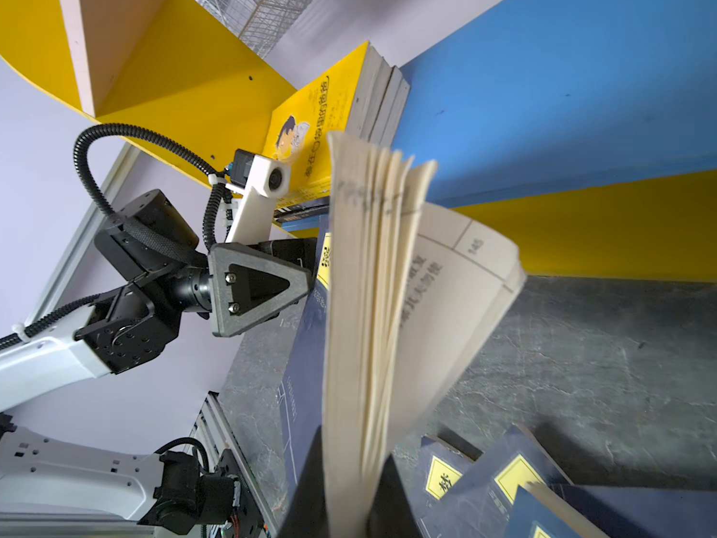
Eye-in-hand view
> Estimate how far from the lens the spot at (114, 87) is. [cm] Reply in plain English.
Around 35.9 centimeters.
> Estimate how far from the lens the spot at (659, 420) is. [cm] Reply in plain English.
Around 23.4 centimeters.
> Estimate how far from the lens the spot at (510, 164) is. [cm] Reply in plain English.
Around 22.4 centimeters.
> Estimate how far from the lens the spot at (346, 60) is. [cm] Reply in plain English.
Around 34.7 centimeters.
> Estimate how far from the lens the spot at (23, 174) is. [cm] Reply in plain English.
Around 58.0 centimeters.
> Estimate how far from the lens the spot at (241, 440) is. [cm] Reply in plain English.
Around 62.9 centimeters.
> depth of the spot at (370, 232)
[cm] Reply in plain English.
Looks like 7.3 centimeters.
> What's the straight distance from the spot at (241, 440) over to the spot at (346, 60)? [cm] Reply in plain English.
That's roughly 63.4 centimeters.
